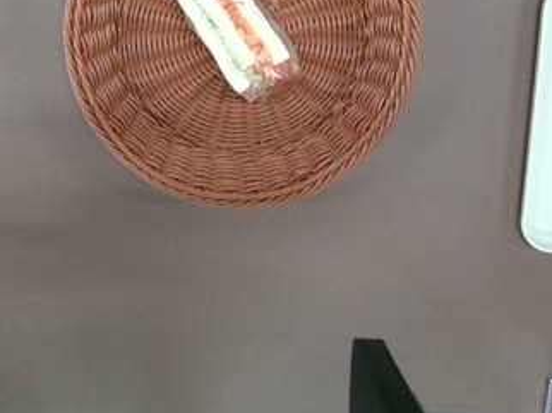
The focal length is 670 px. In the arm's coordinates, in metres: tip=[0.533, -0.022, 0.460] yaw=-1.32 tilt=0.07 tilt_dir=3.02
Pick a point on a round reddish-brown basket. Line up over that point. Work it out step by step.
Round reddish-brown basket: at (122, 101)
Where the gripper would land: (205, 82)
Gap right in the picture: about -0.073 m
Gap up in the picture: about -0.015 m
Picture right, in the arm's axes = (cos(yaw), sin(yaw)) = (cos(-1.32), sin(-1.32)) = (0.248, -0.969)
Picture up, in the arm's axes = (-sin(yaw), cos(yaw)) = (0.969, 0.248)
Move = gap right * picture right + gap up * picture up = -0.073 * (0.248, -0.969) + (-0.015) * (0.969, 0.248) = (-0.033, 0.067) m
New position = tip + move = (0.533, -0.022) + (-0.033, 0.067) = (0.500, 0.045) m
Length of the move = sqrt((-0.033)^2 + 0.067^2) = 0.075 m
Lined up before the move (within 0.02 m)? 0.075 >= 0.02, so no
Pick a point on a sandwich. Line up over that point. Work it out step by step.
Sandwich: at (232, 19)
Where the gripper would land: (205, 82)
Gap right in the picture: about 0.023 m
Gap up in the picture: about 0.060 m
Picture right, in the arm's axes = (cos(yaw), sin(yaw)) = (cos(-1.32), sin(-1.32)) = (0.248, -0.969)
Picture up, in the arm's axes = (-sin(yaw), cos(yaw)) = (0.969, 0.248)
Move = gap right * picture right + gap up * picture up = 0.023 * (0.248, -0.969) + 0.060 * (0.969, 0.248) = (0.064, -0.007) m
New position = tip + move = (0.533, -0.022) + (0.064, -0.007) = (0.597, -0.029) m
Length of the move = sqrt(0.064^2 + (-0.007)^2) = 0.064 m
Lined up before the move (within 0.02 m)? 0.064 >= 0.02, so no
